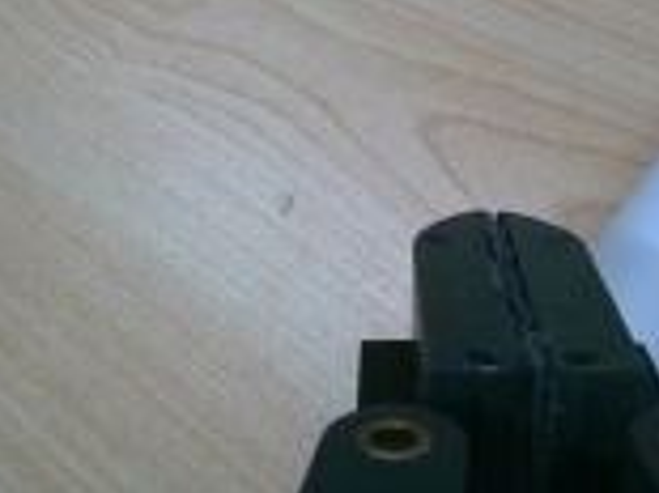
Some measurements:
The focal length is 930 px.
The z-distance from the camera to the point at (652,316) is 4 in.
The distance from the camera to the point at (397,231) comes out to 6 in.
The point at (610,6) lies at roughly 6 in from the camera.
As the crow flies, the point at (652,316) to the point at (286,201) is 3 in.
